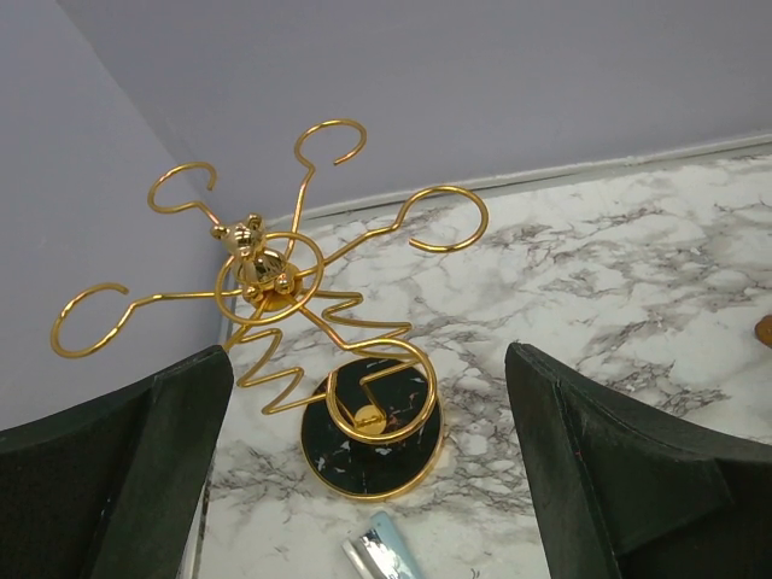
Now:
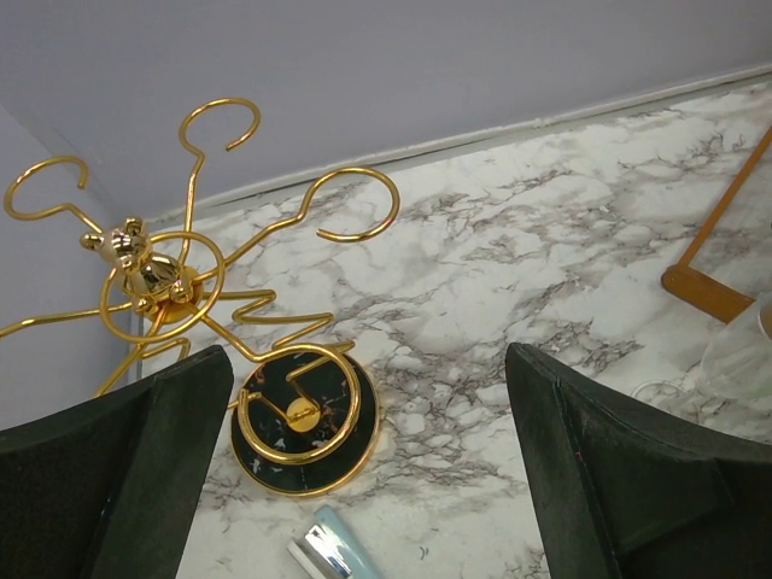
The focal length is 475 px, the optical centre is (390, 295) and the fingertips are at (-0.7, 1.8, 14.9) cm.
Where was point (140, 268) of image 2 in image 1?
[254, 259]
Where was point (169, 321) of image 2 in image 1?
[270, 309]
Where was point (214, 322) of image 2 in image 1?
[311, 313]
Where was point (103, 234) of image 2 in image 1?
[228, 227]
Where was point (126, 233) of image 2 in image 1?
[248, 227]
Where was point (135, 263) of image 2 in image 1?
[251, 254]
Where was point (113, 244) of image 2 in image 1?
[236, 236]
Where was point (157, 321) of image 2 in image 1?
[260, 308]
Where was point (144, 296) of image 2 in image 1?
[253, 284]
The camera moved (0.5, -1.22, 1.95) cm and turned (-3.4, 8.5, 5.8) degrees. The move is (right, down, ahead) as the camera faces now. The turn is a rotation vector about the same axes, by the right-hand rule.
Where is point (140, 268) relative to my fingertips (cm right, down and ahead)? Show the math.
Match in image 1: (254, 259)
Lens distortion: small, but the parallax is too slight for a reliable depth
Depth ≈ 22.2 cm
Right of the camera = (x − centre x) × depth / focal length = (140 − 390) × 22.2 / 475 = -11.7 cm
Down from the camera = (y − centre y) × depth / focal length = (268 − 295) × 22.2 / 475 = -1.3 cm
From the fingertips = (right, down, depth) − fingertips = (-11.7, -1.3, 22.2) − (-0.7, 1.8, 14.9) = (-11.0, -3.1, 7.3) cm
Between the fingers? no
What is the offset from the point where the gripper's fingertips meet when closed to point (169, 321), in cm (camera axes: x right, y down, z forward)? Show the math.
Match in image 1: (270, 309)
Lens distortion: small
With the camera's turn undone = (270, 309) rotated by (3.4, -8.5, -5.8) degrees = (192, 297)
Parallax in y = 297 − 321 = -24 px
Pixels from centre = 297 − 295 = 2 px
Depth = (focal length × move down − pixels from centre × move ahead) / parallax = (475 × (-1.22) − 2 × 1.95) / (-24) = (-579.5 − 3.9) / (-24) = -583.4 / (-24) = 24.3 cm
Right of the camera = (x − centre x) × depth / focal length = (169 − 390) × 24.3 / 475 = -11.3 cm
Down from the camera = (y − centre y) × depth / focal length = (321 − 295) × 24.3 / 475 = 1.3 cm
From the fingertips = (right, down, depth) − fingertips = (-11.3, 1.3, 24.3) − (-0.7, 1.8, 14.9) = (-10.6, -0.5, 9.4) cm
Between the fingers? no
